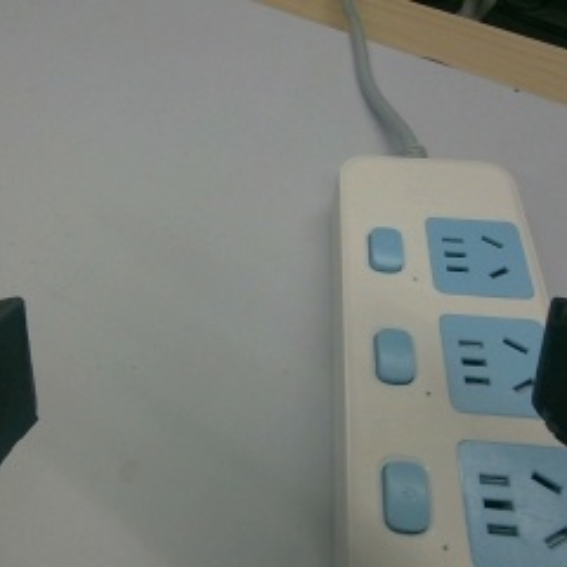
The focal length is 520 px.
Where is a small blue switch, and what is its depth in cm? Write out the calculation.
Location: (393, 343)
Opposite edges: (374, 356), (414, 356)
Span in the image = 414 - 374 = 40 px
Real span ≈ 1.3 cm
Distance from the camera = focal length · real span / span in the image = 520 · 1.3 / 40 = 16.9 cm
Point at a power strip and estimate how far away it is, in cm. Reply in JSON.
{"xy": [466, 492], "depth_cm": 14.0}
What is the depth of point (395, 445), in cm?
14.8
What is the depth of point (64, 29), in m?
0.324
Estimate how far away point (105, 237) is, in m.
0.230
